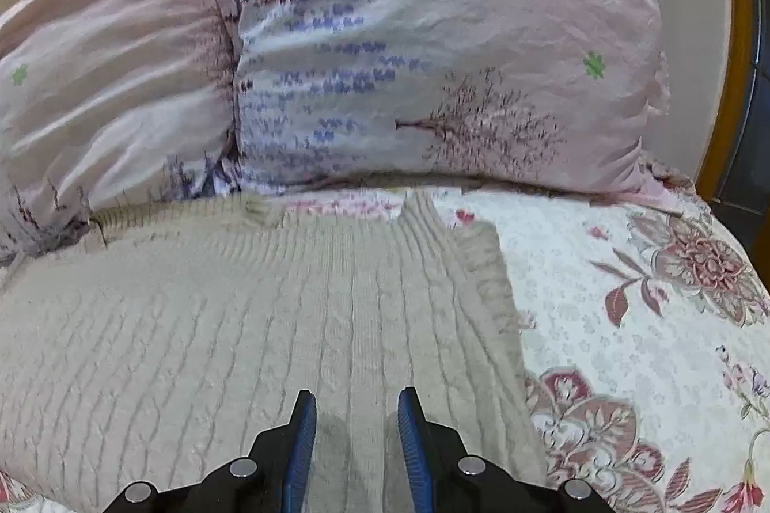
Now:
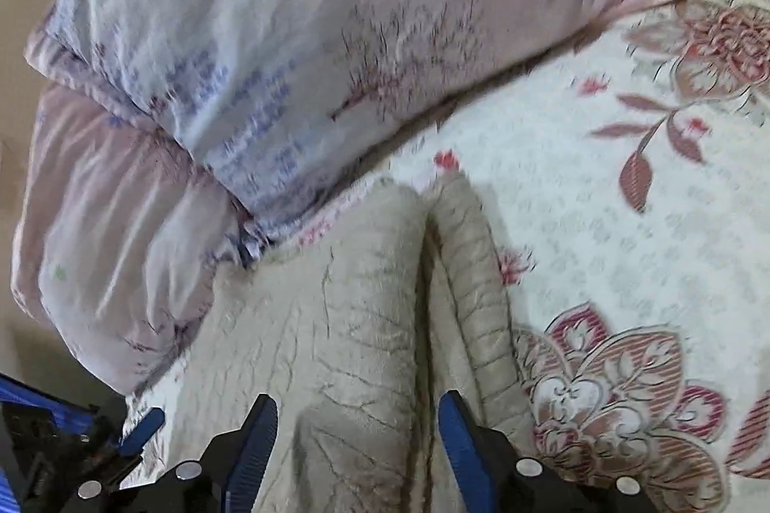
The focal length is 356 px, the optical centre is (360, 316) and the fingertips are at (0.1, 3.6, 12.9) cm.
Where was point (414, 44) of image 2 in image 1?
[503, 123]
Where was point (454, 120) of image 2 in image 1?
[479, 194]
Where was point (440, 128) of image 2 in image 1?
[465, 193]
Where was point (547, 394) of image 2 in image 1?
[539, 425]
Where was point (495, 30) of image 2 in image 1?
[559, 155]
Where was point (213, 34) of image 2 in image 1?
out of view
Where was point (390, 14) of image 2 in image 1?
[508, 92]
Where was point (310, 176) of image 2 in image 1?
[334, 158]
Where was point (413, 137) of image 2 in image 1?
[435, 186]
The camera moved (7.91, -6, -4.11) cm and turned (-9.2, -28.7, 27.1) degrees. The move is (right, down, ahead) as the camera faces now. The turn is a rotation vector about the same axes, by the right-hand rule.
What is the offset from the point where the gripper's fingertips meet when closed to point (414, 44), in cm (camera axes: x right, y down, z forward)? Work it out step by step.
Match in image 1: (503, 123)
Lens distortion: large, but it has little effect on this depth
With the camera's turn undone = (503, 123) rotated by (9.2, 28.7, -27.1) degrees = (622, -176)
Parallax in y = -176 - 44 = -220 px
Pixels from centre = -176 - 316 = -492 px
Depth = (focal length * move down - pixels from centre * move ahead) / parallax = (356 * (-6) - (-492) * (-4.11)) / (-220) = (-2136 - 2022.12) / (-220) = -4158.12 / (-220) = 18.9 cm
Right of the camera ≈ 3.7 cm
Down from the camera ≈ -18.6 cm
From the fingertips = (right, down, depth) - fingertips = (3.7, -18.6, 18.9) - (0.1, 3.6, 12.9) = (3.6, -22.2, 6.0) cm
Between the fingers? no
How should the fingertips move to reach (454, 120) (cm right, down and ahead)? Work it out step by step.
Match in image 1: (479, 194)
Lens distortion: large, but it has little effect on this depth
With the camera's turn undone = (479, 194) rotated by (9.2, 28.7, -27.1) degrees = (628, -43)
Parallax in x = 628 - 454 = 174 px
Pixels from centre = 628 - 360 = 268 px
Depth = (focal length * move right - pixels from centre * move ahead) / parallax = (356 * 7.91 - 268 * (-4.11)) / 174 = (2815.96 - (-1101.48)) / 174 = 3917.44 / 174 = 22.5 cm
Right of the camera ≈ 6.8 cm
Down from the camera ≈ -14.3 cm
From the fingertips = (right, down, depth) - fingertips = (6.8, -14.3, 22.5) - (0.1, 3.6, 12.9) = (6.7, -17.9, 9.6) cm
Between the fingers? no
